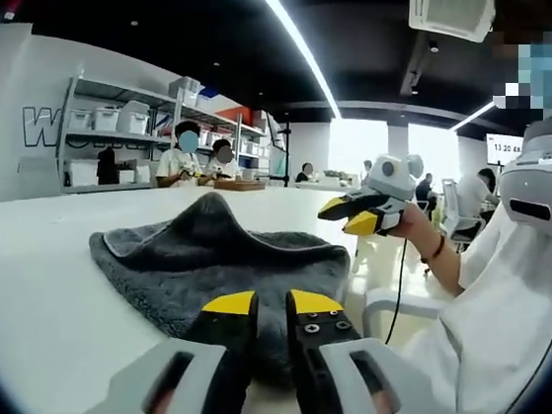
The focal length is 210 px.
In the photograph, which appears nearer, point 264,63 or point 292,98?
point 264,63

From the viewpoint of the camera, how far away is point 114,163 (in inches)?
76.63

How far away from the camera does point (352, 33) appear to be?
1989 millimetres

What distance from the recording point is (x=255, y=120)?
505.3 cm

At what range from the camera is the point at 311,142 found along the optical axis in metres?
5.854

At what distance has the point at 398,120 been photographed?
15.390 ft

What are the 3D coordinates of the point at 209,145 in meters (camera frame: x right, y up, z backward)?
(-1.087, 1.006, -3.205)

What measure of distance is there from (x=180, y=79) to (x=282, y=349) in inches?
132.63

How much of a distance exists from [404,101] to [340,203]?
5.231 metres

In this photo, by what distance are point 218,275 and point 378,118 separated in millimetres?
6029

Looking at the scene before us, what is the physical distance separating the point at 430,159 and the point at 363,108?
240.2 centimetres

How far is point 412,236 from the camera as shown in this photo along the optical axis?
1.039ft

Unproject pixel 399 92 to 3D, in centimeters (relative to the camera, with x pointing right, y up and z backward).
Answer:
(276.6, 248.5, -348.8)

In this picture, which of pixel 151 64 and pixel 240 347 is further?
pixel 151 64

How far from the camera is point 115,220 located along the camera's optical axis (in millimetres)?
405

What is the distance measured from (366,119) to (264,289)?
610.7cm

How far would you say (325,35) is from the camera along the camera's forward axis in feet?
7.058

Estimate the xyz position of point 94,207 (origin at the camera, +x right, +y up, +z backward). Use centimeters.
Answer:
(-62.3, -0.7, -51.3)

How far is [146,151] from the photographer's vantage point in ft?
8.780

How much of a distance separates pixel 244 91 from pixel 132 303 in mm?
4790

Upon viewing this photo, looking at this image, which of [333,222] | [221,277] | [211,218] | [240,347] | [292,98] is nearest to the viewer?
[240,347]

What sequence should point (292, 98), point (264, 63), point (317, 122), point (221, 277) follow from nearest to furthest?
point (221, 277), point (264, 63), point (292, 98), point (317, 122)

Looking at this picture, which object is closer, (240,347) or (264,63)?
(240,347)
